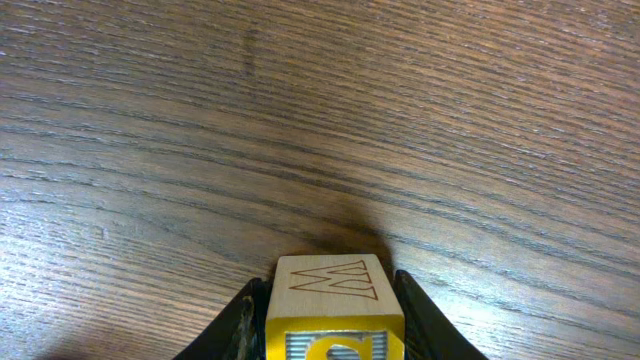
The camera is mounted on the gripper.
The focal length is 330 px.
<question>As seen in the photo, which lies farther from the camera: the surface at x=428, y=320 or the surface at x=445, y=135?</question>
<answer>The surface at x=445, y=135</answer>
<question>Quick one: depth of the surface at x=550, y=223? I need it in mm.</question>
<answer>99 millimeters</answer>
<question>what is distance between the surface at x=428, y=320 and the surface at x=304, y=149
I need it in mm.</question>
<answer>53 millimeters</answer>
